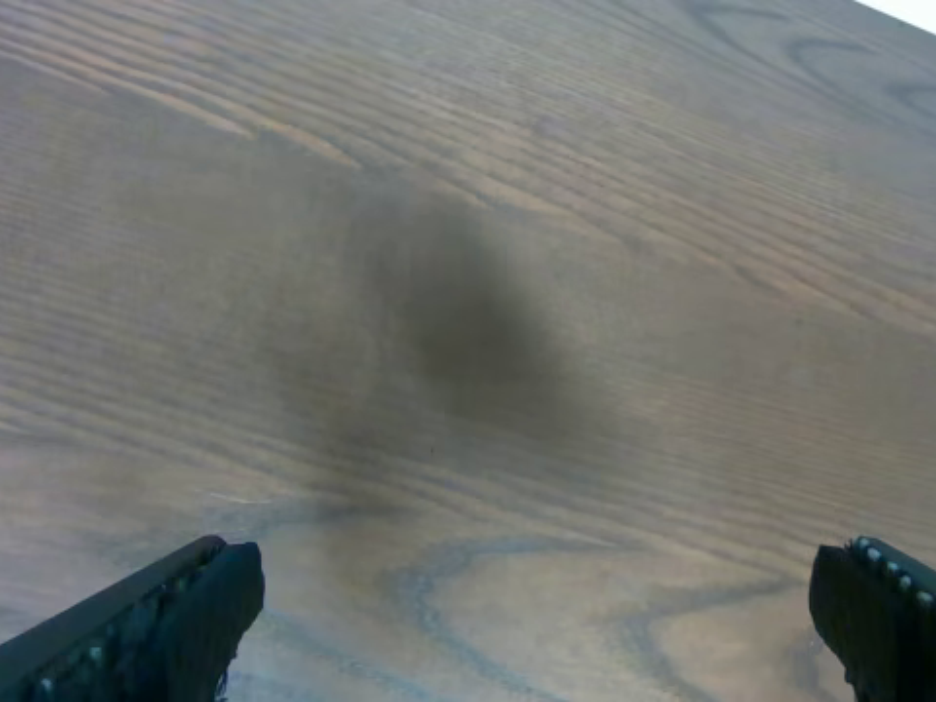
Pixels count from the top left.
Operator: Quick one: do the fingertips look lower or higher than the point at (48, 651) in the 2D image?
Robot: higher
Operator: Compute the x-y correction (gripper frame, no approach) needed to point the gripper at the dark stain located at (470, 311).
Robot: left 4.0 centimeters / down 6.1 centimeters
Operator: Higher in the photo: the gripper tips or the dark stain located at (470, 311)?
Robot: the dark stain located at (470, 311)
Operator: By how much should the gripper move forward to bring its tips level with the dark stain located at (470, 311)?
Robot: 25.3 centimeters
